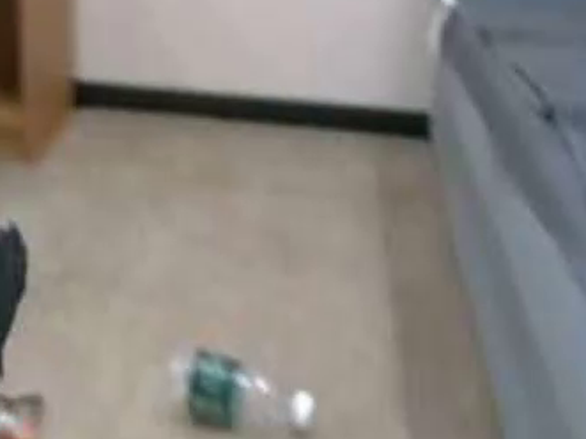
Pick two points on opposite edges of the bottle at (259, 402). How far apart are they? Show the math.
True span ≈ 17.1 cm
Opposite edges: (174, 380), (315, 418)
Span in the image = √((315 - 174)² + (418 - 380)²) = 146 px
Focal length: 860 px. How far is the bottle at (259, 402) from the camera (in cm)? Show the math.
Depth = focal length · true span / span in the image = 860 · 17.1 / 146 = 100.7 cm
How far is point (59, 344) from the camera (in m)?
1.159
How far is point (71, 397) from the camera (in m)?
1.066
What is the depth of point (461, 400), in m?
1.129
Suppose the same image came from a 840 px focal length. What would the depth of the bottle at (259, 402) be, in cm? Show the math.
Depth = focal length · true span / span in the image = 840 · 17.1 / 146 = 98.4 cm
